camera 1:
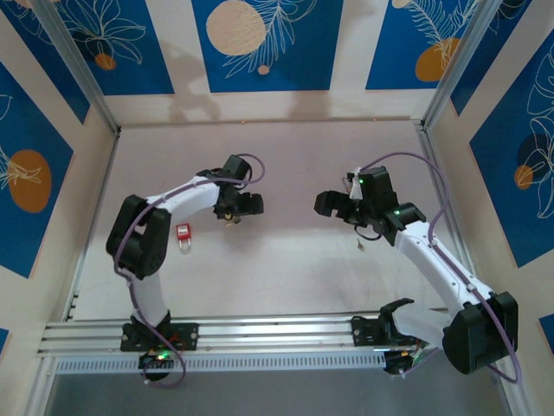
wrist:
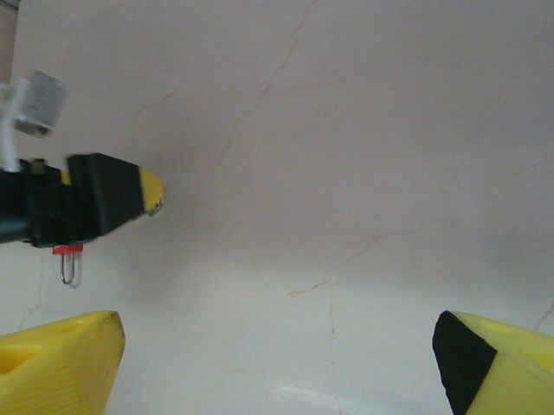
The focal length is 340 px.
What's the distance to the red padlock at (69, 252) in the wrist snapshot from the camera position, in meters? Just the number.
0.448
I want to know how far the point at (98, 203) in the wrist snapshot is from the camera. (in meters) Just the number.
0.238
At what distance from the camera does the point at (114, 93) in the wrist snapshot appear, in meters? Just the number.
0.442
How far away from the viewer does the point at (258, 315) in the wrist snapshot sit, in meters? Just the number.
0.287
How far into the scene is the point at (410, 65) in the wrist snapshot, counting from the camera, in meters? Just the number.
0.241
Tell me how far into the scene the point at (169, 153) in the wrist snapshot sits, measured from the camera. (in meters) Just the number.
0.370
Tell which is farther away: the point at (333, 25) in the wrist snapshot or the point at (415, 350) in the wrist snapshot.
point at (333, 25) in the wrist snapshot
